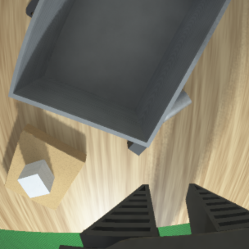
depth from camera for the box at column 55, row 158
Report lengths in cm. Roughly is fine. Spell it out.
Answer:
twenty-three centimetres
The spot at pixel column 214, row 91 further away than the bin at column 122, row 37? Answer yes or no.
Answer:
yes
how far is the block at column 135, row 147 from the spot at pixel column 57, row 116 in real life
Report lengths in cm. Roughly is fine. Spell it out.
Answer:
ten centimetres
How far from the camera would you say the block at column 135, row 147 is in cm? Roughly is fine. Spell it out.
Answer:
twenty-four centimetres
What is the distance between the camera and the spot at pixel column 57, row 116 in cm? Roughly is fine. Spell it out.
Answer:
twenty-three centimetres
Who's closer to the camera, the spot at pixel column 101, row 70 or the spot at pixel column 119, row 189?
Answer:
the spot at pixel column 101, row 70
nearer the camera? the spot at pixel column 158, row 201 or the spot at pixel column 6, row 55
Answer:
the spot at pixel column 6, row 55
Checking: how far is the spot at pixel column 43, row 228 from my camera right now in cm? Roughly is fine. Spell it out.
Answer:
thirty-one centimetres
